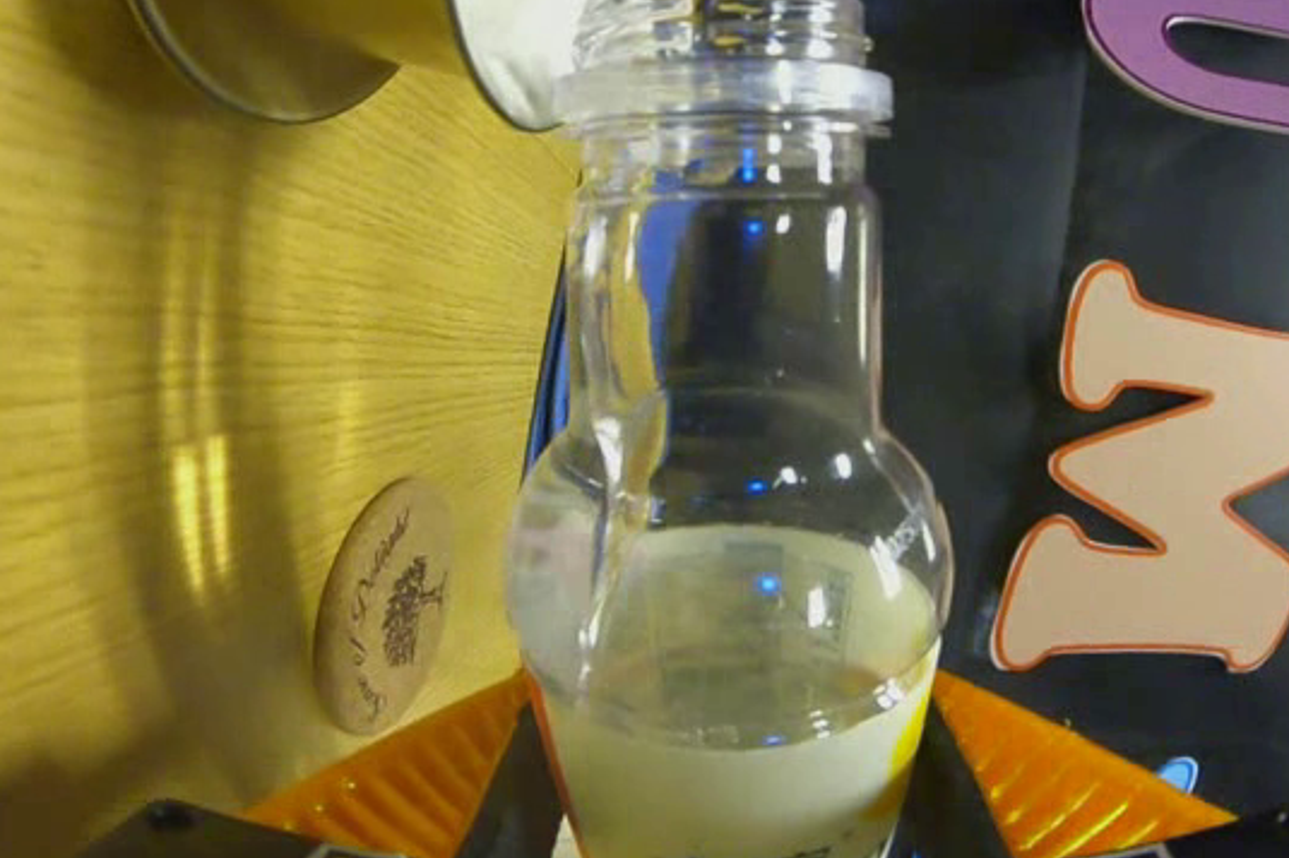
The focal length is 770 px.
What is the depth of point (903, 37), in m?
0.580
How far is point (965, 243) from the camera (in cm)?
57.1
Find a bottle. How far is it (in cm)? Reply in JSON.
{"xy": [727, 534], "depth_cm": 8.8}
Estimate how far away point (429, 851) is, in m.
0.072
